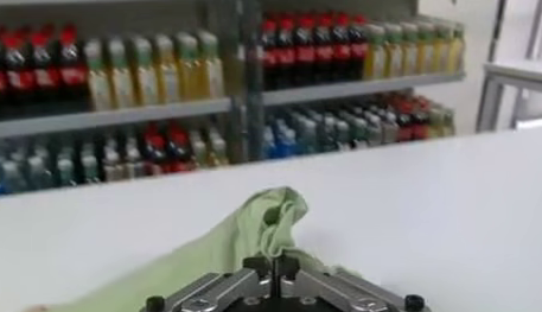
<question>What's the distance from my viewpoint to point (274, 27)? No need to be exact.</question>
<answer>Depth: 1.3m.</answer>
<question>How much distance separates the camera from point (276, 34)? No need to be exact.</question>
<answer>1.3m, roughly.</answer>
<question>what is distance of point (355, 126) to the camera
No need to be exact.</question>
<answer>It's 1.5m away.</answer>
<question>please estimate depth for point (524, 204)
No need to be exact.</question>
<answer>0.5m.</answer>
